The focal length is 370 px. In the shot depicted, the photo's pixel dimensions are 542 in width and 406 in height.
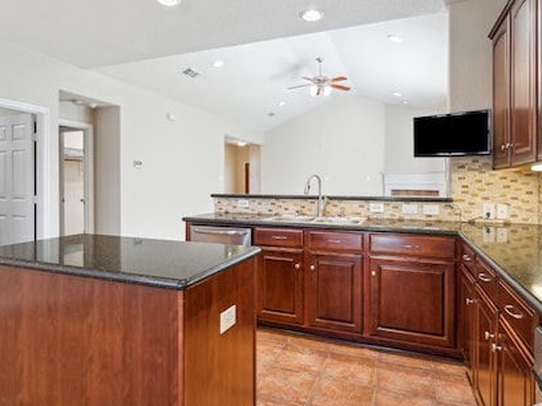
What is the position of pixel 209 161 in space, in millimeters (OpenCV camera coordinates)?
(-1236, -843, 7382)

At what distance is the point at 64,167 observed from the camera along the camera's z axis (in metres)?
5.67

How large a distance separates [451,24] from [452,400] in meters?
2.62

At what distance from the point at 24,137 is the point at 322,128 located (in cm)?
687

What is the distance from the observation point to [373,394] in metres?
2.20

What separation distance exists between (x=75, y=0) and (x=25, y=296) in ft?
7.91

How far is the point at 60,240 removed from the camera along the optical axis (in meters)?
1.87

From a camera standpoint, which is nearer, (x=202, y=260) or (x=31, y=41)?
(x=202, y=260)

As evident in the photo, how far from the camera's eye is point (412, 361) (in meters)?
2.60

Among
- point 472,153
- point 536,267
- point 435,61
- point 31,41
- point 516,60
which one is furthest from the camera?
point 435,61

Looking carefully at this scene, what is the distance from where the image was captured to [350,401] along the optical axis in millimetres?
2133

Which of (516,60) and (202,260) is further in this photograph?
(516,60)

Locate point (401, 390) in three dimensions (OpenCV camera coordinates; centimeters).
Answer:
(76, 109, 224)

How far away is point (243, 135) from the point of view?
28.9ft

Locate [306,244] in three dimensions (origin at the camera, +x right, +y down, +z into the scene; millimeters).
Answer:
(259, 307, 2826)

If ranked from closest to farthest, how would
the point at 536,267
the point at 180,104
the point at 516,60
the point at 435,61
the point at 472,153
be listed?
1. the point at 536,267
2. the point at 516,60
3. the point at 472,153
4. the point at 435,61
5. the point at 180,104

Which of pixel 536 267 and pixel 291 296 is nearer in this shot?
pixel 536 267

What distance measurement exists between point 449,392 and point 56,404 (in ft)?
6.65

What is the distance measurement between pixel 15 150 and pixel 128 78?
1707 mm

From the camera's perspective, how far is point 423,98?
303 inches

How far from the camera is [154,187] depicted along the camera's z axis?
5832 mm

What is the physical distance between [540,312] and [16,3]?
12.2ft

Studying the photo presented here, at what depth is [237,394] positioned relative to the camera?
5.34 ft
